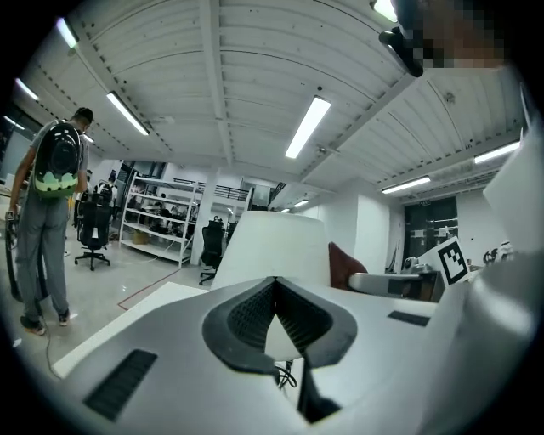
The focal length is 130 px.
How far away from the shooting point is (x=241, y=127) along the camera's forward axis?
2051mm

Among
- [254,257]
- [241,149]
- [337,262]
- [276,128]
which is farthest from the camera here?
[241,149]

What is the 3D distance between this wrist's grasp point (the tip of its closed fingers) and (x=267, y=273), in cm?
3.5

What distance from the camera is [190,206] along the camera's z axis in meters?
2.456

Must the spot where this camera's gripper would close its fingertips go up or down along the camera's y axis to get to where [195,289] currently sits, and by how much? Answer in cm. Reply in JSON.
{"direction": "down", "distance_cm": 30.9}

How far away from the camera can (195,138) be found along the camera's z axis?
240.7 centimetres

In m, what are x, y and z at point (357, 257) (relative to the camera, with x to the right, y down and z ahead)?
(1.992, 0.959, 2.607)

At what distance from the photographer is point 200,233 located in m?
2.840

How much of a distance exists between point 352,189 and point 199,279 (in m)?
4.062

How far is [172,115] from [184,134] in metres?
0.581

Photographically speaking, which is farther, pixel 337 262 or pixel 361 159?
pixel 361 159

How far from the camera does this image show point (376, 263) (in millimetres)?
2714

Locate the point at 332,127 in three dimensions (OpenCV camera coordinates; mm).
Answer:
(974, -1438, 1707)

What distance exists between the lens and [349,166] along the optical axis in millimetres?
2575

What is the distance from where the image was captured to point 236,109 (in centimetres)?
163.5

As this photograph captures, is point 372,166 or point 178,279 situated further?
point 372,166

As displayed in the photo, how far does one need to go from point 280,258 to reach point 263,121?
93.53 inches

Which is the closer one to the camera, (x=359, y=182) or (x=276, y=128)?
(x=276, y=128)

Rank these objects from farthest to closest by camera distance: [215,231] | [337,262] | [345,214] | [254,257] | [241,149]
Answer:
[345,214] → [241,149] → [215,231] → [337,262] → [254,257]

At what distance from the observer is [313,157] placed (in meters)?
2.600

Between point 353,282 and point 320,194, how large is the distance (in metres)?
4.694

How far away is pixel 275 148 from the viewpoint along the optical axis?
253.8cm

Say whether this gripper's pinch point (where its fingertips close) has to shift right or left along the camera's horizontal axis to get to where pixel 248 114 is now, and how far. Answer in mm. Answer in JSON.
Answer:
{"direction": "left", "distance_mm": 389}

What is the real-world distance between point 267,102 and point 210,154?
2.192 meters

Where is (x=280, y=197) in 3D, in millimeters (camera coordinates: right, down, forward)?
(306, -758, 4933)

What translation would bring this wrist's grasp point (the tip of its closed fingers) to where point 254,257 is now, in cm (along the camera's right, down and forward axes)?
(-2.9, -0.5, 3.9)

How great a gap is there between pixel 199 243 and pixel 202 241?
9.4 centimetres
